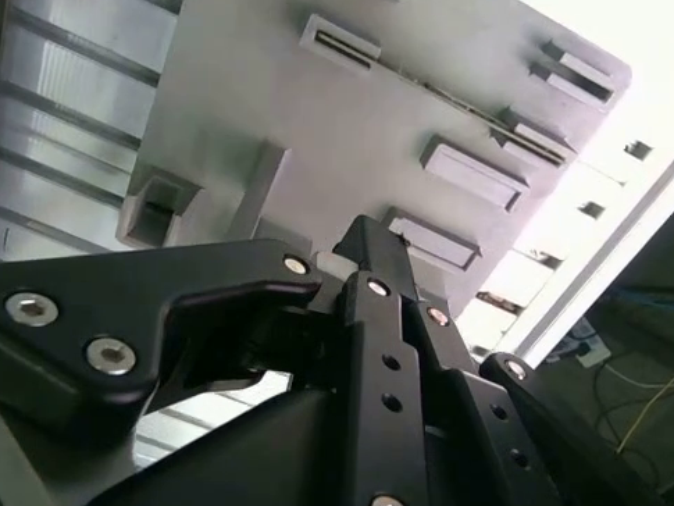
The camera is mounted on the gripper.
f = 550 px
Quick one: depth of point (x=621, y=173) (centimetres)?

31.2 cm

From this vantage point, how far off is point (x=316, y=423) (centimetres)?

8.5 cm

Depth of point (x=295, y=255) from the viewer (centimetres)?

12.3 cm

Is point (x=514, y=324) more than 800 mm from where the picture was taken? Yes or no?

no

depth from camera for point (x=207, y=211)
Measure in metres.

0.325 m

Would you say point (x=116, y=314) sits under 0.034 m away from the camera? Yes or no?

no

